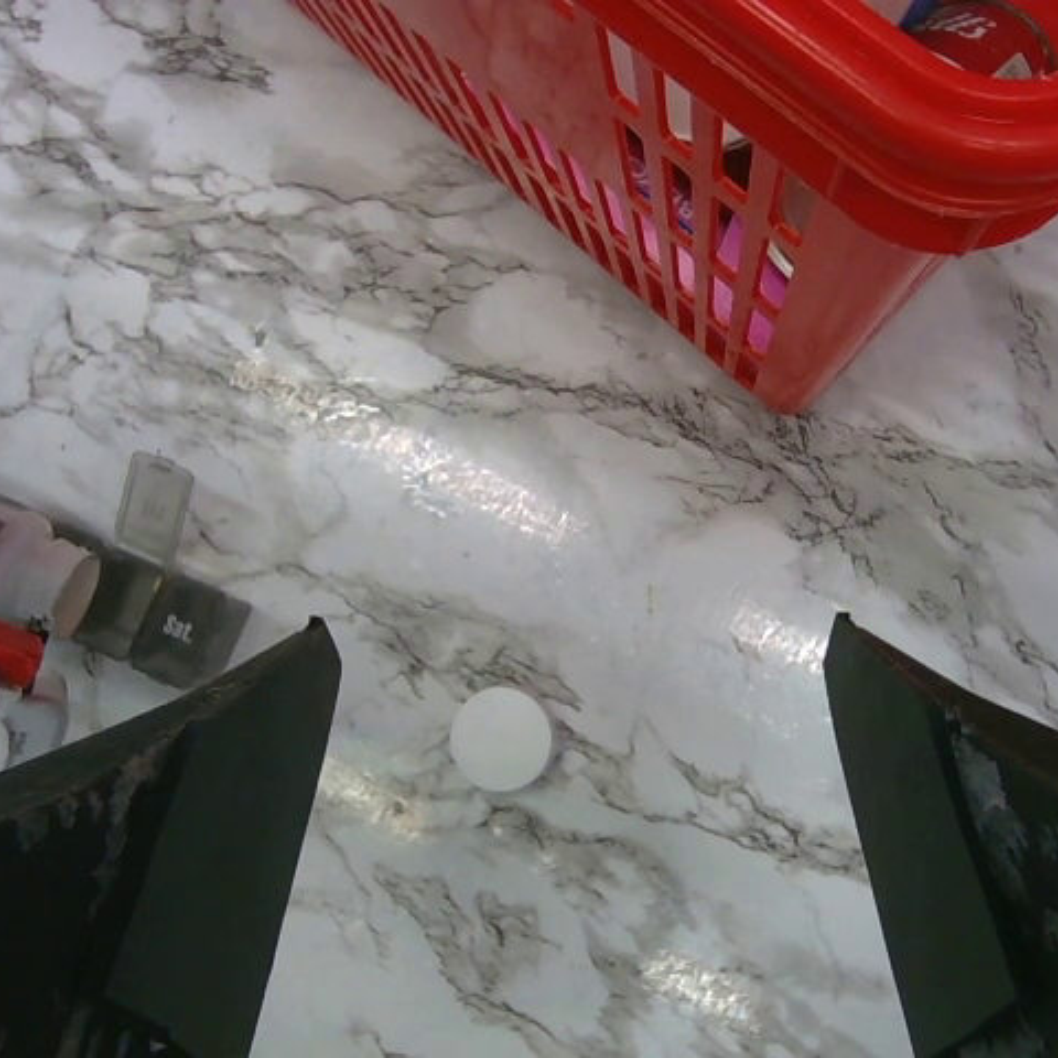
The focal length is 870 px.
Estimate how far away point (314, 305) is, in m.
0.370
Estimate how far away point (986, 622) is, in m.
0.324
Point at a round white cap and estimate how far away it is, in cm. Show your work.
Pixel: (503, 737)
Edge pixels: (501, 688), (501, 792)
Span in pixels = 792 - 688 = 104 px
Physical span ~ 3.8 cm
Depth = focal length * physical span / span in pixels = 870 * 3.8 / 104 = 31.8 cm
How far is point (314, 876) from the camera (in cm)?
33.1
